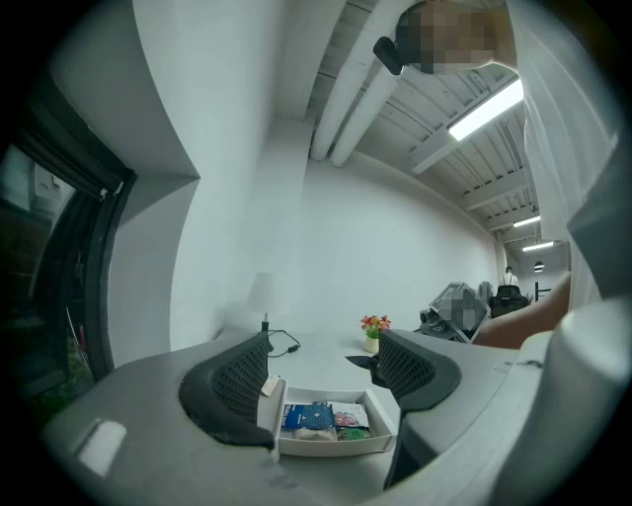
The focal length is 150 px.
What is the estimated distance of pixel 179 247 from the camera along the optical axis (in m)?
0.31

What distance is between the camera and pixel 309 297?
1.16 metres

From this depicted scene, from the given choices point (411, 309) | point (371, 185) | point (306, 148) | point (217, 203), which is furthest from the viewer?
point (371, 185)

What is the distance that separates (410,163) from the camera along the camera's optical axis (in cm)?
175.6

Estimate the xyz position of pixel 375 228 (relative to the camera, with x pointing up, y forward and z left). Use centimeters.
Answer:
(26.0, 145.6, -58.6)

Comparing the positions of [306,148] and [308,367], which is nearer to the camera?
[308,367]

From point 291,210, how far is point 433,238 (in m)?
1.85

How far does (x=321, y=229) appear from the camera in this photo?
1.29 metres

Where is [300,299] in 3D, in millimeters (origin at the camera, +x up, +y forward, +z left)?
(-360, 1135, 138)

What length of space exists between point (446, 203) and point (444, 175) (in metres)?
0.47

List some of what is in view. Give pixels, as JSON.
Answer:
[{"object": "blue packet", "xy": [308, 416]}, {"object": "box", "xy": [326, 448]}]

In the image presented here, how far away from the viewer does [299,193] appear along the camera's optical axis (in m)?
1.11

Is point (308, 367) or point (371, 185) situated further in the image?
point (371, 185)

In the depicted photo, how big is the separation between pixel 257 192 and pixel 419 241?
5.938 feet

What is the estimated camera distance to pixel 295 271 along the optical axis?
3.844 ft

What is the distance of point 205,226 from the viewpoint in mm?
456

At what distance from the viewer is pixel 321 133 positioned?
1.14m

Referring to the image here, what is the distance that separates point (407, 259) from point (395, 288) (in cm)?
36.6
